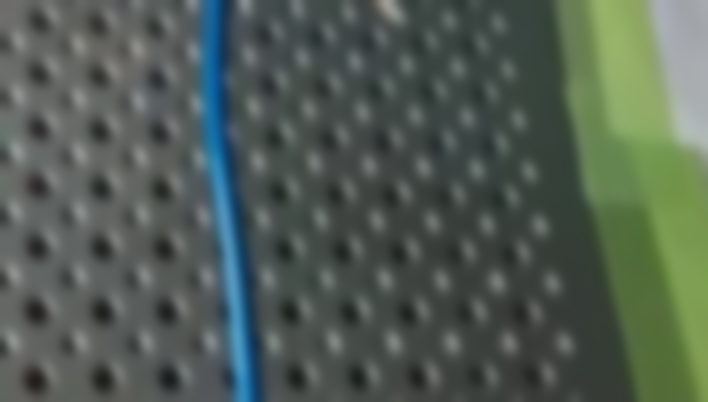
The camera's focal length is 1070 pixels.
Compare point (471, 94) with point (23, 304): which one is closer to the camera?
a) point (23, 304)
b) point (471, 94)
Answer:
a
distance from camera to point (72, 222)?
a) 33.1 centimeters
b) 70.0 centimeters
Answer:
a
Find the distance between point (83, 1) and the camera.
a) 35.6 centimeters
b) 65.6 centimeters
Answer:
a
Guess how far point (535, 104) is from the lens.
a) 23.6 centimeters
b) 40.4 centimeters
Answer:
b
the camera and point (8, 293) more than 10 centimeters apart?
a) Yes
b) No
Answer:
a
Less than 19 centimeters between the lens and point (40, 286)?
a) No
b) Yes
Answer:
a
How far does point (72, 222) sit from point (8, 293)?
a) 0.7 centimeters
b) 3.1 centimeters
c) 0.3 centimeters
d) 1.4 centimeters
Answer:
b
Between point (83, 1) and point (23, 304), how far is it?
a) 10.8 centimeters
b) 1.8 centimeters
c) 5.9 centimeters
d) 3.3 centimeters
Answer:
a
